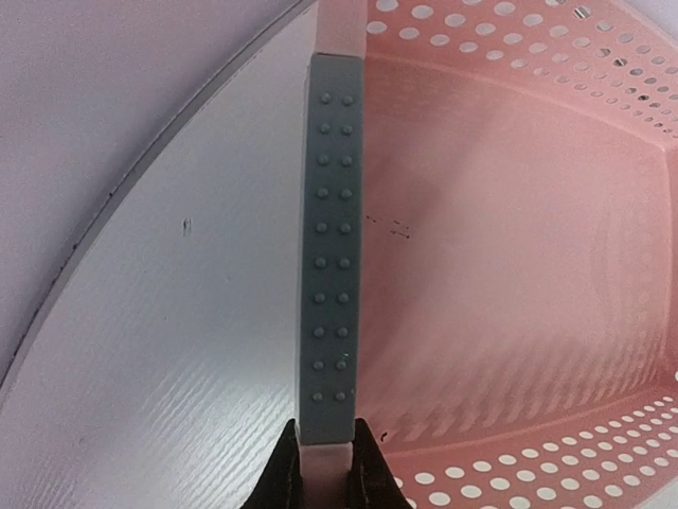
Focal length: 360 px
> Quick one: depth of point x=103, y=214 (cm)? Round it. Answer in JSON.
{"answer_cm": 14}
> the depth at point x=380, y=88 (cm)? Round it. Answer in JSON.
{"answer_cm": 15}
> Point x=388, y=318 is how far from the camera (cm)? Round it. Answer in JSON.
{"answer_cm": 15}
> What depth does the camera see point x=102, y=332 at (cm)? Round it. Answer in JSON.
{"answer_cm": 14}
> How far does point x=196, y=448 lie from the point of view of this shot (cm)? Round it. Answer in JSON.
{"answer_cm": 14}
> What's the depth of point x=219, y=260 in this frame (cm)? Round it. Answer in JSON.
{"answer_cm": 15}
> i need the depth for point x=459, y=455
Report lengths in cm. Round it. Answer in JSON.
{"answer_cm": 15}
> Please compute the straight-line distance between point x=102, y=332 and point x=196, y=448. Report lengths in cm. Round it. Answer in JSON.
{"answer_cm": 7}
